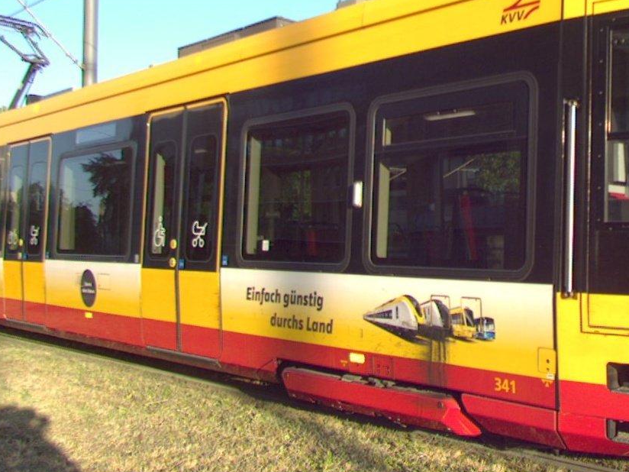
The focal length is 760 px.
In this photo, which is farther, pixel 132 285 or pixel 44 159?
pixel 44 159

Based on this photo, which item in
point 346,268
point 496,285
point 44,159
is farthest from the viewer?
point 44,159

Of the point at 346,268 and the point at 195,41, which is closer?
the point at 346,268

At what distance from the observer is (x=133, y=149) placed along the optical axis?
865cm

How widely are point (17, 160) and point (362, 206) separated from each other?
23.4 ft

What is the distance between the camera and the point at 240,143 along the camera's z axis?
725 cm

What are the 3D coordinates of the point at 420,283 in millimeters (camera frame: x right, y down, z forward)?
(719, 316, 5127)

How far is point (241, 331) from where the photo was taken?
270 inches

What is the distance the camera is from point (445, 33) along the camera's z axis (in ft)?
16.6

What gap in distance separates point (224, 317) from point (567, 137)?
3.82 m

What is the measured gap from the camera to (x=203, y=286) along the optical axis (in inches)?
289

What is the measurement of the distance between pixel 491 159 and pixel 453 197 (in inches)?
32.8

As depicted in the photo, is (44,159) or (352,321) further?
(44,159)

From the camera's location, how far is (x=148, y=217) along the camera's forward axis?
868cm

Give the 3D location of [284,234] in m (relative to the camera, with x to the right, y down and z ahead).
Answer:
(-0.28, -0.01, 7.98)

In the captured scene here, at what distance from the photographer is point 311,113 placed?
244 inches

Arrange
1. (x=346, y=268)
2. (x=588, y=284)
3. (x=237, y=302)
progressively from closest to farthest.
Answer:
(x=588, y=284)
(x=346, y=268)
(x=237, y=302)

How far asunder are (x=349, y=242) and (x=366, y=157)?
2.26 feet

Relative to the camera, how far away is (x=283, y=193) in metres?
7.96

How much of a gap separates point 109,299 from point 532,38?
600 cm

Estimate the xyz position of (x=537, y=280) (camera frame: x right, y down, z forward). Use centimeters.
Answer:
(132, 26, 440)

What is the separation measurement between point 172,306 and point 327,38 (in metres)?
3.16

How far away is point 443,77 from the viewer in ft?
16.4
